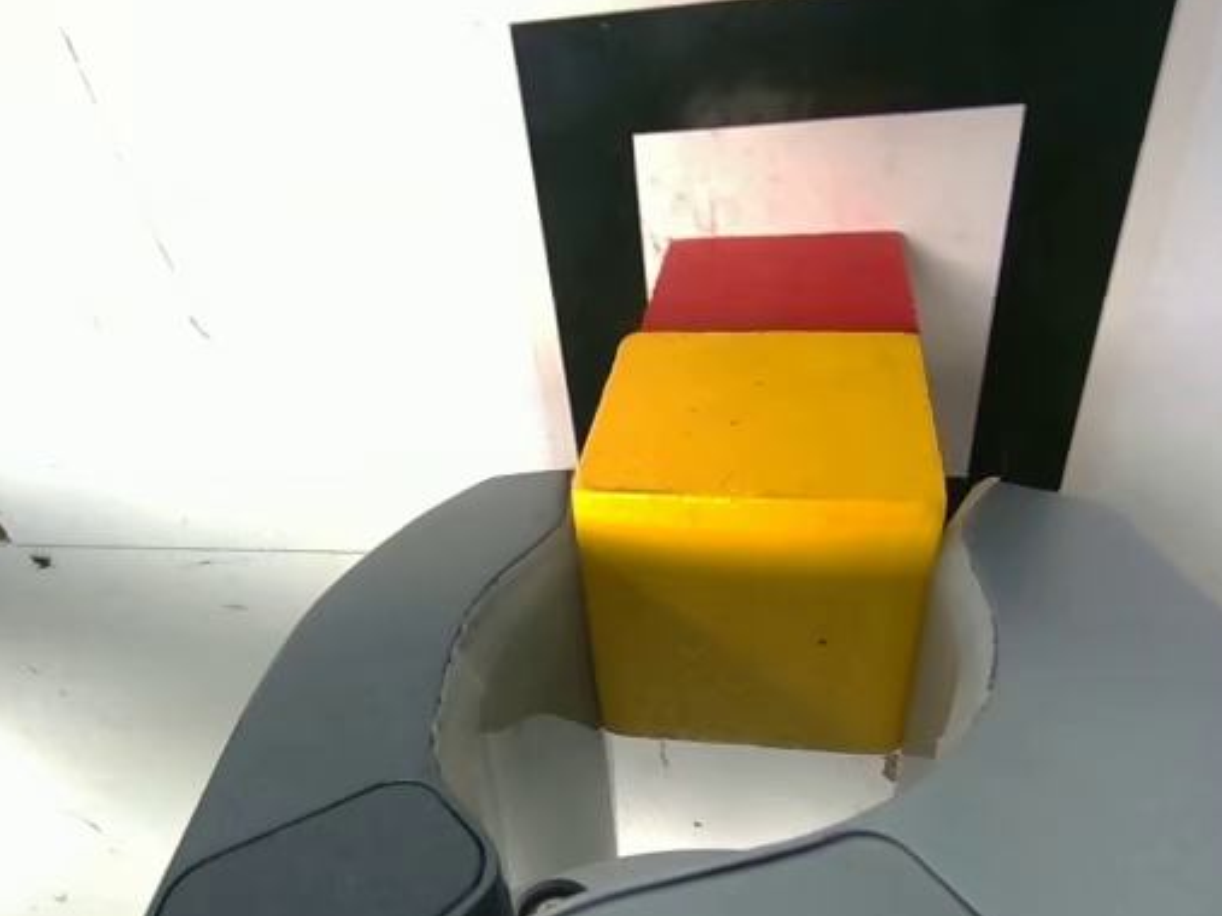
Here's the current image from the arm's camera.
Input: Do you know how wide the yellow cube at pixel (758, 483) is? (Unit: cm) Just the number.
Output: 3.8
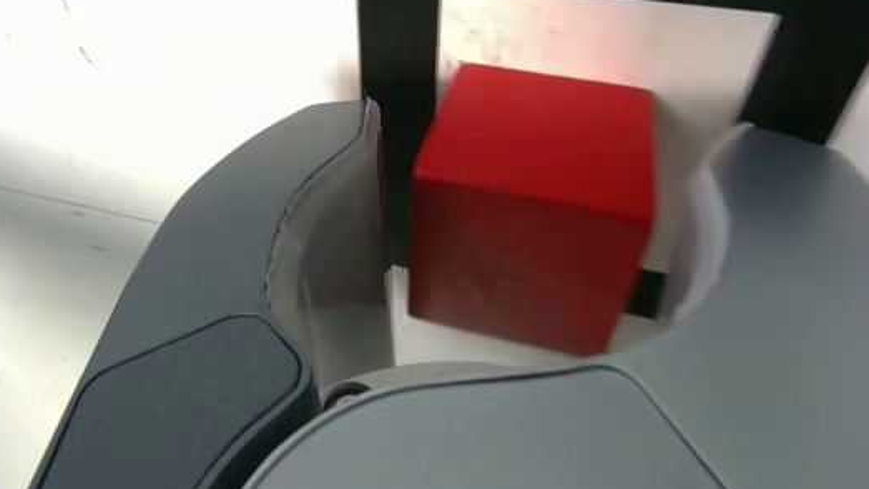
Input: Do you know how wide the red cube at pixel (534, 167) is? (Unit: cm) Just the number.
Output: 3.9
